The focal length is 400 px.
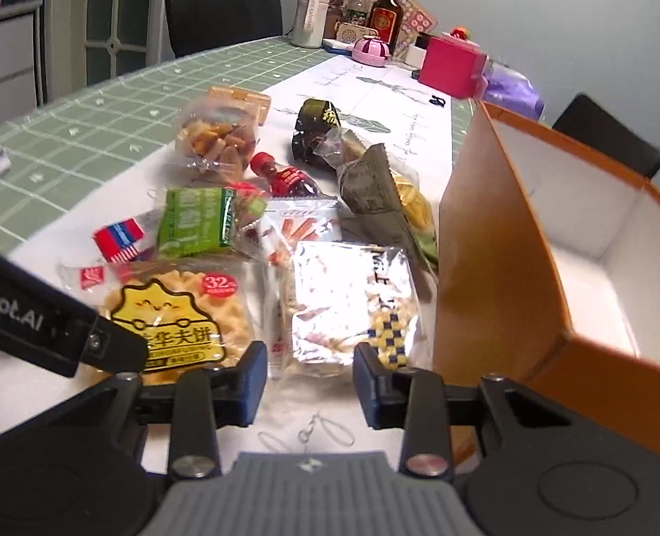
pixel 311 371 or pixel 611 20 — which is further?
pixel 611 20

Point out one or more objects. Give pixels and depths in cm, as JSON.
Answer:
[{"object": "empty orange cardboard box", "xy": [494, 238], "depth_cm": 19.2}, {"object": "silvery rice-cracker packet", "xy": [345, 305], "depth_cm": 21.4}]

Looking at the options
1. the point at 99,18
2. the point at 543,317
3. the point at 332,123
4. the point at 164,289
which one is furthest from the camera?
the point at 99,18

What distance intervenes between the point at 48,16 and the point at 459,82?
72.86 inches

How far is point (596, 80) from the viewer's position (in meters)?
0.893

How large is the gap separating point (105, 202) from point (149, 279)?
0.139m

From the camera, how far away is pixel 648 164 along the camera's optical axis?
0.554 meters

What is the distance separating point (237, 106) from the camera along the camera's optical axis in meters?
0.329

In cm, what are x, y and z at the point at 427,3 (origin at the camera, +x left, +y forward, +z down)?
(-29.0, 94.4, -75.9)

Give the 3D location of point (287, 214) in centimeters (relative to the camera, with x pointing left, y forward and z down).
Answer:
(3.0, 27.6, -3.7)

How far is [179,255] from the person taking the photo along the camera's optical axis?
0.736ft

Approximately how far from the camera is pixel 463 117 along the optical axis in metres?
0.681

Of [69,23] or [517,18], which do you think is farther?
[69,23]

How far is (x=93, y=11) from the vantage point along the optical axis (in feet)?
4.358

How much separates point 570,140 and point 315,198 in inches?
9.94

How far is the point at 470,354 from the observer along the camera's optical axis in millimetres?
178

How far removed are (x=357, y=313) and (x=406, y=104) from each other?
1.807ft

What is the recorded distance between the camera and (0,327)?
2.33 inches
